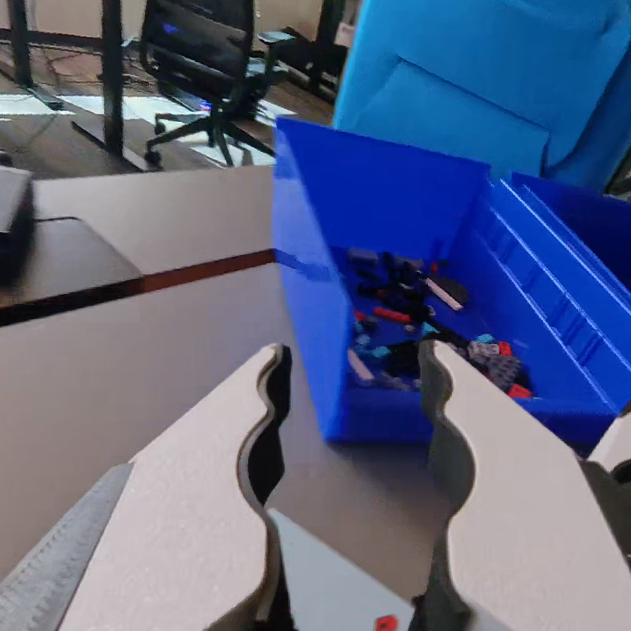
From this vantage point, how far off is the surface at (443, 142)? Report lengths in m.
Close to 0.635 m.
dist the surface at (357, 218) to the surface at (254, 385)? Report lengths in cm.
The distance is about 44.6 cm.
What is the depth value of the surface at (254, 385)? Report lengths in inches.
4.6 in or so.
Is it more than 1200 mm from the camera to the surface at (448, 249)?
No
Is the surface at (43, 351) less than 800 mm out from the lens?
Yes
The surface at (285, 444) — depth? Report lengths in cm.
The camera is 32.4 cm from the surface at (285, 444).
